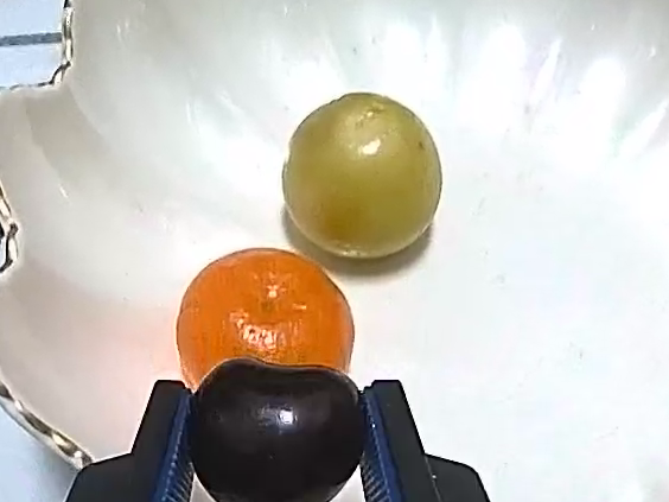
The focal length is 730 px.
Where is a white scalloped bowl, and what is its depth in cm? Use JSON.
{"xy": [637, 311], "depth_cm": 21.5}
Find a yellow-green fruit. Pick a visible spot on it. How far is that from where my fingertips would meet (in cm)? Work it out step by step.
Where the fingertips would meet: pixel (273, 407), depth ≈ 13.1 cm
Yellow-green fruit: pixel (360, 166), depth ≈ 19.7 cm
Ahead = object depth − fingertip depth = 19.7 − 13.1 = 6.6 cm
Right of the fingertips ≈ 2.3 cm
Down from the fingertips ≈ -4.8 cm
Total distance = √(ahead² + right² + down²) = √(6.6² + 2.3² + (-4.8)²) = 8.5 cm
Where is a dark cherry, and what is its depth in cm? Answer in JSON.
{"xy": [274, 439], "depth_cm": 10.6}
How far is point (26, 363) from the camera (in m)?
0.14
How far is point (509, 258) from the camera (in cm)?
22.7
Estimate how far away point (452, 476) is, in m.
0.09
